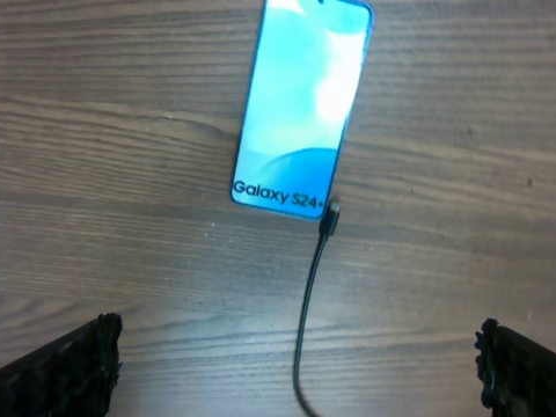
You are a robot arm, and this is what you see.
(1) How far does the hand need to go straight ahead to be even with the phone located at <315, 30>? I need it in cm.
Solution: 21.5
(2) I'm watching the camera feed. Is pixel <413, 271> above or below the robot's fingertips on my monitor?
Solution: above
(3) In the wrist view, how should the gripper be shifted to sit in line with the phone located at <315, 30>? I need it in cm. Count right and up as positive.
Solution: (0.8, 6.9)
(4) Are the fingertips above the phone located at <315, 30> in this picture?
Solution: no
